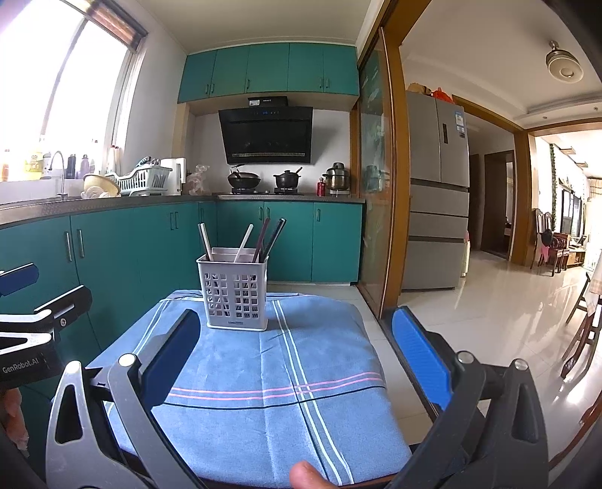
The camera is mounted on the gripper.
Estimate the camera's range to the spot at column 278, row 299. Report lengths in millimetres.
624 mm, roughly.
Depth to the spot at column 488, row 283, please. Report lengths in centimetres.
I'd say 205.0 cm.
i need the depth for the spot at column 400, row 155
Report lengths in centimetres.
Around 131.9 cm.
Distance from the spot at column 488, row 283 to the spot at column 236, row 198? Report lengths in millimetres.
Straight line: 2939 mm.
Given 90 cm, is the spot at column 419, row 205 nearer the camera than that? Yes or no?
No
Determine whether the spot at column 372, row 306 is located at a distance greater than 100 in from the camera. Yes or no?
No
